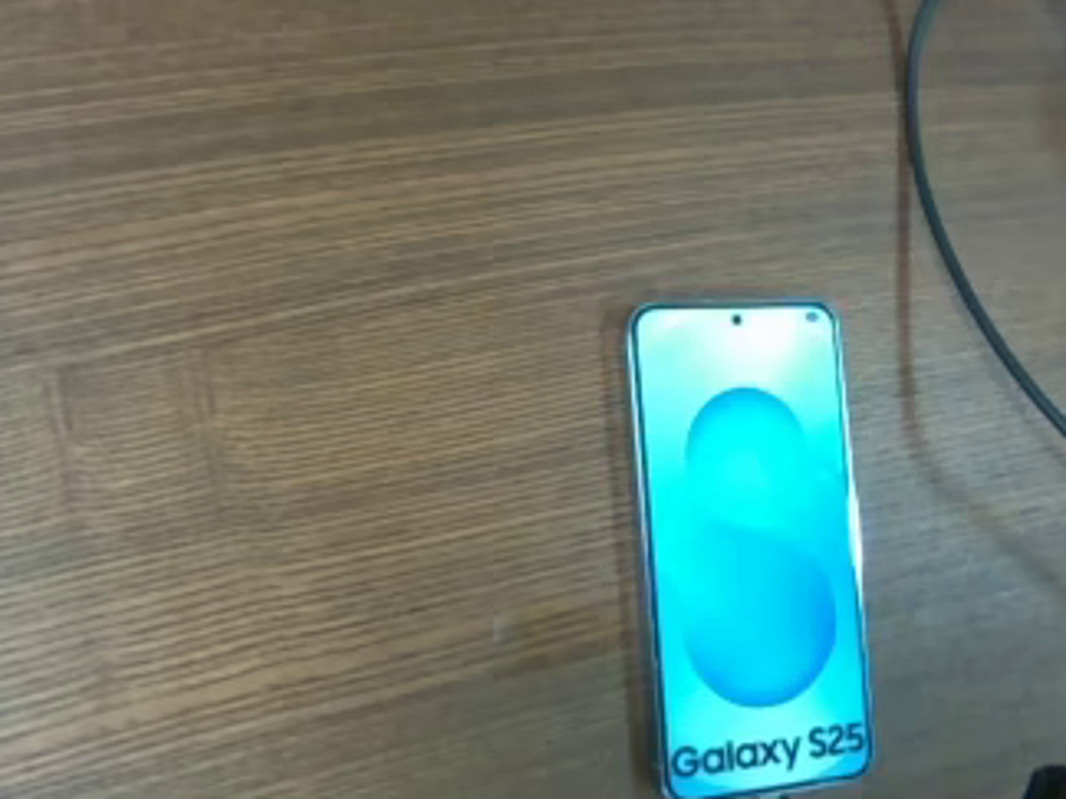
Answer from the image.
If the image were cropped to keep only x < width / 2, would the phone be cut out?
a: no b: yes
b
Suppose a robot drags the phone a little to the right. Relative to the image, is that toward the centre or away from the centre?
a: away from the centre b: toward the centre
a
